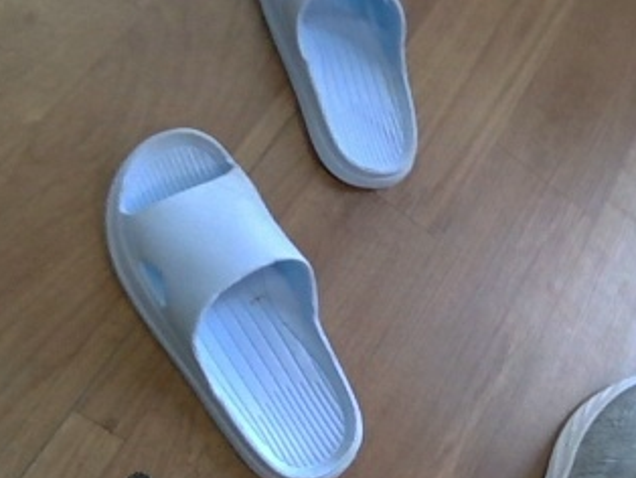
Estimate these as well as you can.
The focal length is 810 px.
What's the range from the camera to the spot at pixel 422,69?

61.6 centimeters

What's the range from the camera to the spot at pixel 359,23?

59.2 centimeters

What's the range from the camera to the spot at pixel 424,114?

60.3 centimeters

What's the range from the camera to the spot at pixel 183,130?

53.7 centimeters

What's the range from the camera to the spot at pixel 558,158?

62.4 centimeters

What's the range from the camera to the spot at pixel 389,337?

53.5 centimeters

